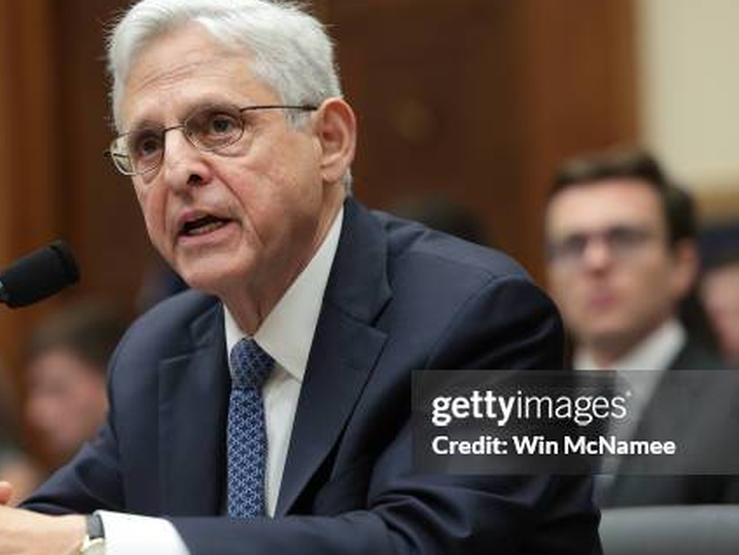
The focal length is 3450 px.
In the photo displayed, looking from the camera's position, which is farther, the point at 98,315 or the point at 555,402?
the point at 98,315

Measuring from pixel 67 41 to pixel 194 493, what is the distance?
22.4 ft

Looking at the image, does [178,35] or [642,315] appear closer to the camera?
[178,35]

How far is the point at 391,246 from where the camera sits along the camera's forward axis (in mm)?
4189

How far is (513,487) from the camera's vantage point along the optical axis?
11.6 ft

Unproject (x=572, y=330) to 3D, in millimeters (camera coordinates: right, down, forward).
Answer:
(383, 100, 6522)

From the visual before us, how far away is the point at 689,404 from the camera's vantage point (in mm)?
3776

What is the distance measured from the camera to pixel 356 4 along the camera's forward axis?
9608 mm

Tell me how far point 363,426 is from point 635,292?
2.87m

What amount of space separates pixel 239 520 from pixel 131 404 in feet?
3.26

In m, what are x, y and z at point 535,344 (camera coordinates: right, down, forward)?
(0.18, 0.07, 3.80)

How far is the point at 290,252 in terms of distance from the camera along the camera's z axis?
4.14 m

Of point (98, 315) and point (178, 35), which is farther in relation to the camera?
point (98, 315)

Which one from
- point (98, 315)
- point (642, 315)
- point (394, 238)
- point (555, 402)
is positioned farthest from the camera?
point (98, 315)

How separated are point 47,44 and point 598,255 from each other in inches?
180

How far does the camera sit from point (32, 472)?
831cm

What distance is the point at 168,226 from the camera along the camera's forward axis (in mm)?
4036

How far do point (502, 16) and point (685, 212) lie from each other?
297 centimetres

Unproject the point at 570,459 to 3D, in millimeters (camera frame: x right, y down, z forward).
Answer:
(206, 187, 3541)

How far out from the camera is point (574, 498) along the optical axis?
3.72 meters

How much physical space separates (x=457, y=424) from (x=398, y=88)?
6.21 meters

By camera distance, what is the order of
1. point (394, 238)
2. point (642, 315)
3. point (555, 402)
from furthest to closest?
point (642, 315) → point (394, 238) → point (555, 402)

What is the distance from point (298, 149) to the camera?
162 inches
